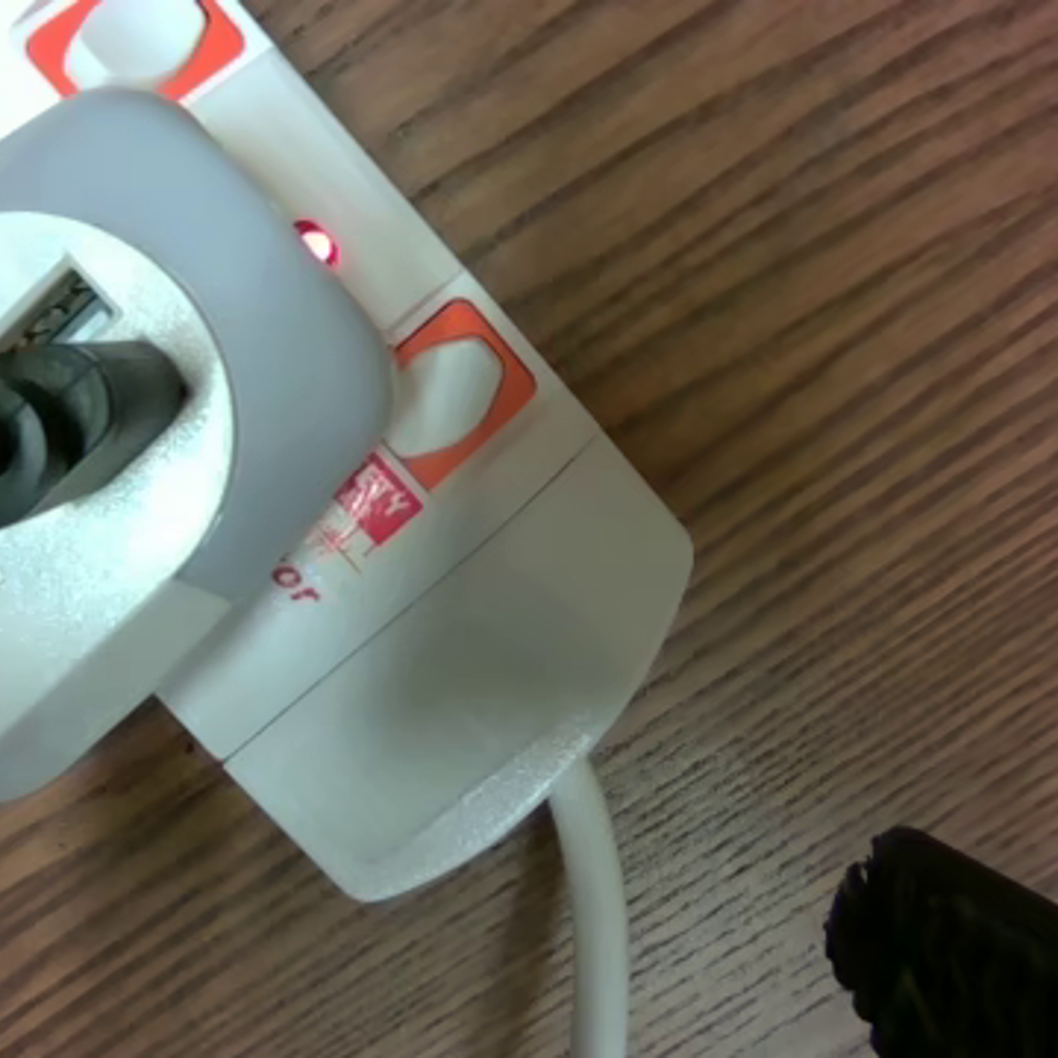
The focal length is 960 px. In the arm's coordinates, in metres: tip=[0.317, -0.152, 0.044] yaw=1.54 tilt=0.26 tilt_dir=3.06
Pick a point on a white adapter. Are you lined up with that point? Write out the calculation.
White adapter: pixel (33, 633)
Going straight down, the gripper lands at: (399, 762)
Gap right in the image ≈ -0.033 m
Gap up in the image ≈ 0.026 m
Image right, in the arm's axes = (cos(yaw), sin(yaw)) = (cos(1.54), sin(1.54)) = (0.031, 1.000)
Image up, in the arm's axes = (-sin(yaw), cos(yaw)) = (-1.000, 0.031)
Move = gap right × image right + gap up × image up = -0.033 × (0.031, 1.000) + 0.026 × (-1.000, 0.031) = (-0.027, -0.032) m
Target = tip + move = (0.317, -0.152) + (-0.027, -0.032) = (0.290, -0.184) m
Length of the move = √((-0.027)² + (-0.032)²) = 0.042 m
Lined up (within 0.02 m)? 0.042 ≥ 0.02, so no
